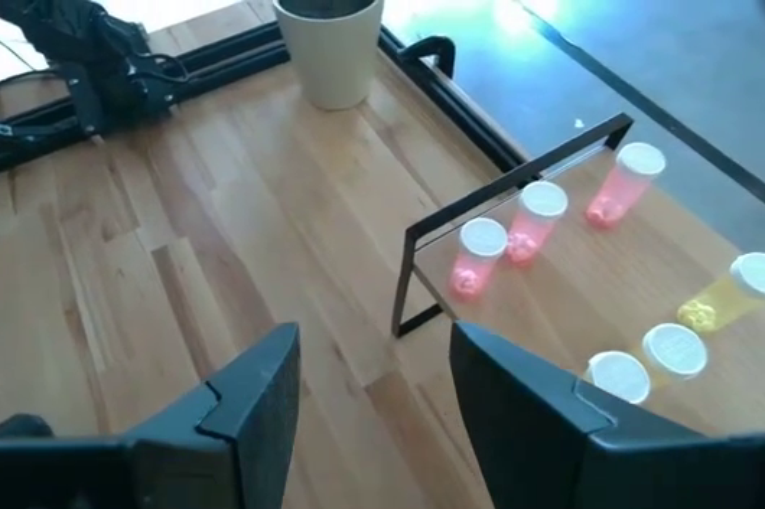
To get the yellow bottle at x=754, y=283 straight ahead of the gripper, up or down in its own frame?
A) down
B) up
A)
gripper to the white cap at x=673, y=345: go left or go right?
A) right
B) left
A)
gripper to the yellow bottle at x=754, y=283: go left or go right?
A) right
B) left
A)
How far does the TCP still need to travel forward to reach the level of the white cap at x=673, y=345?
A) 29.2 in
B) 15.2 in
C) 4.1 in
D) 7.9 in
C)
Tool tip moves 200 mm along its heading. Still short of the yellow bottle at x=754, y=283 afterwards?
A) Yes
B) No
B)
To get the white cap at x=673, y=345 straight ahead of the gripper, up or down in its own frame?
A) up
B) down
B)
